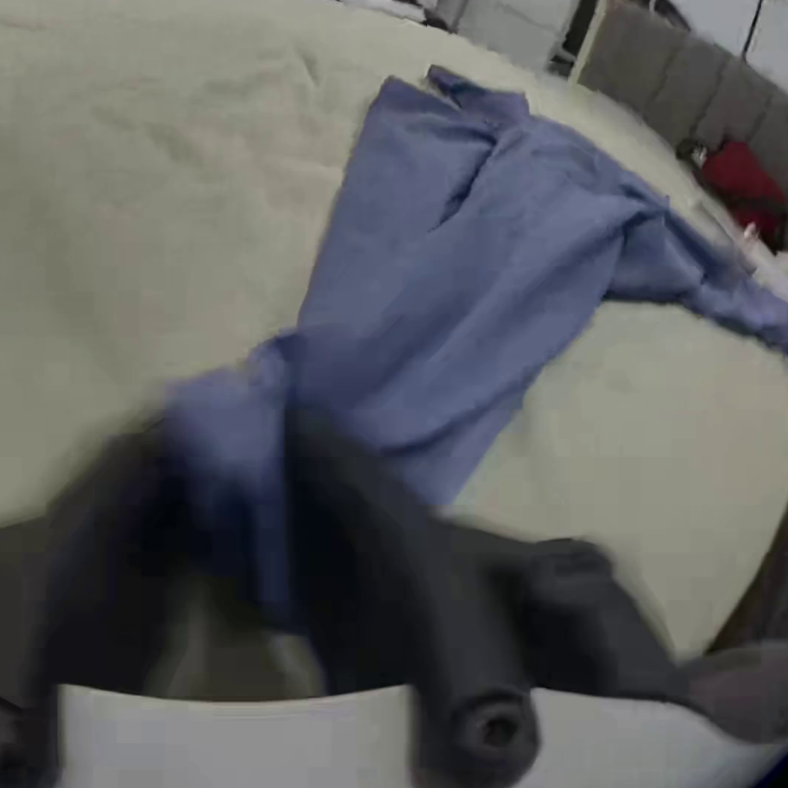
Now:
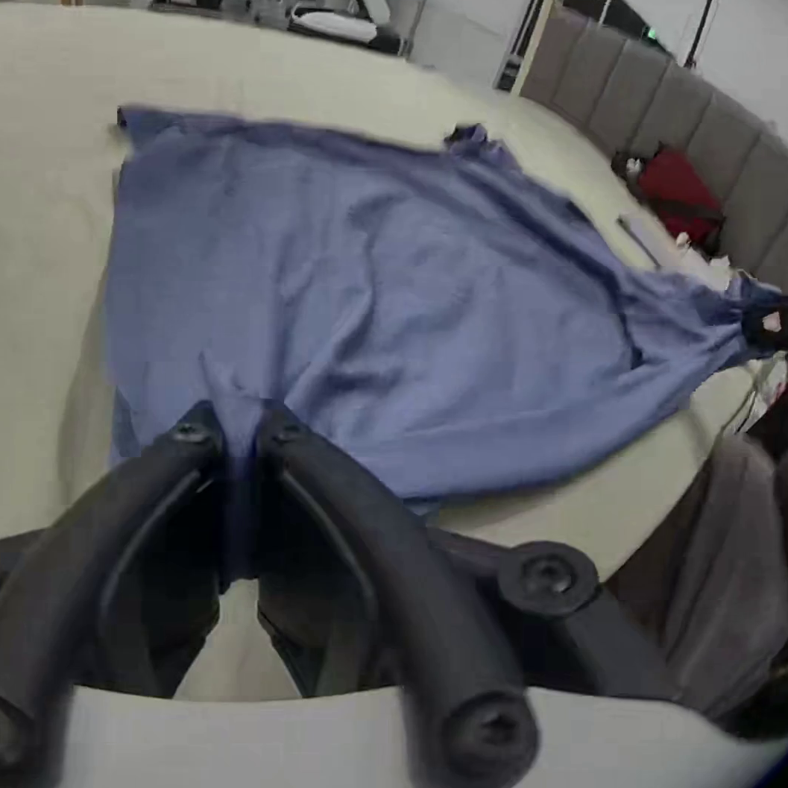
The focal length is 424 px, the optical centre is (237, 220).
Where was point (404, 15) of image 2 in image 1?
[449, 3]
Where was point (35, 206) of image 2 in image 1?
[90, 130]
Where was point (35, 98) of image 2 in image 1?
[86, 31]
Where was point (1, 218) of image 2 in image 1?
[44, 141]
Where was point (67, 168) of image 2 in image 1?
[130, 94]
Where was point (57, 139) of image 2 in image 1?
[116, 66]
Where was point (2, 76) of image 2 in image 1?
[47, 12]
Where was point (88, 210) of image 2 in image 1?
[160, 137]
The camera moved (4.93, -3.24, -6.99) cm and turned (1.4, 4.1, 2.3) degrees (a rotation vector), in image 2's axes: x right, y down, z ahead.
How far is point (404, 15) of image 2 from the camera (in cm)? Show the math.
In image 1: (449, 3)
Lens distortion: too large to triangulate
Depth: about 325.0 cm
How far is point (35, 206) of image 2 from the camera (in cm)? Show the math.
In image 1: (90, 130)
Lens distortion: too large to triangulate
Depth: about 29.8 cm
